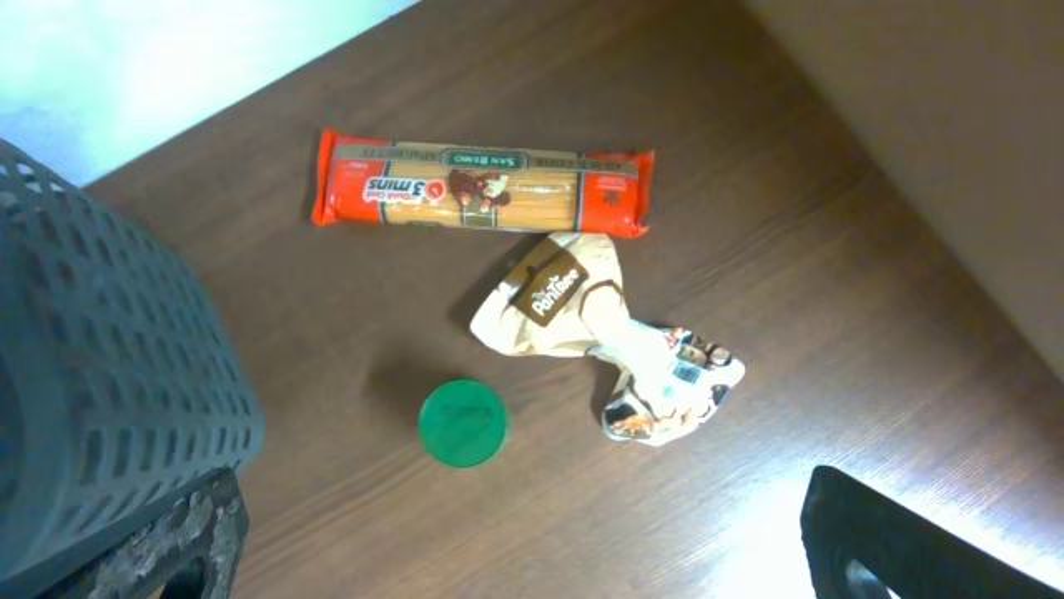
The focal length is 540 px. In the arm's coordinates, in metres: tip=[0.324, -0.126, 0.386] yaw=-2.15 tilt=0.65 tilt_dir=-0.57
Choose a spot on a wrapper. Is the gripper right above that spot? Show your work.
Wrapper: at (552, 313)
Where the gripper would land: (532, 436)
Error right in the picture ≈ 0.016 m
Error up in the picture ≈ 0.106 m
Picture right, in the arm's axes = (cos(yaw), sin(yaw)) = (cos(-2.15), sin(-2.15)) = (-0.547, -0.837)
Picture up, in the arm's axes = (-sin(yaw), cos(yaw)) = (0.837, -0.547)
Move = error right × picture right + error up × picture up = 0.016 × (-0.547, -0.837) + 0.106 × (0.837, -0.547) = (0.080, -0.071) m
New position = tip + move = (0.324, -0.126) + (0.080, -0.071) = (0.404, -0.197) m
Distance to move = √(0.080² + (-0.071)²) = 0.107 m
Lined up (within 0.02 m)? 0.107 ≥ 0.02, so no
